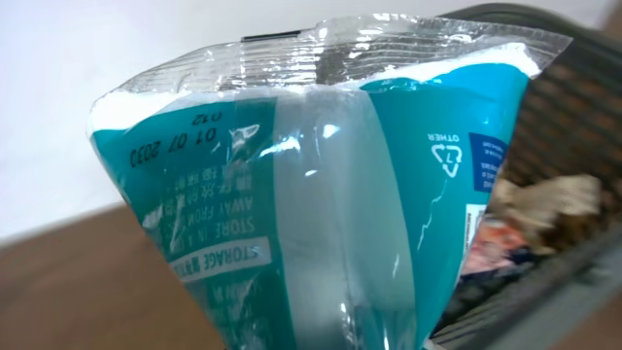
dist point (147, 66) to point (99, 213)? (in meters)
Roughly 0.299 meters.
What depth would a depth sensor at the camera report for point (69, 58)? (in meters)
Roughly 0.372 meters.
I need to know: is point (147, 66) over 0.2 meters from the camera?
Yes.
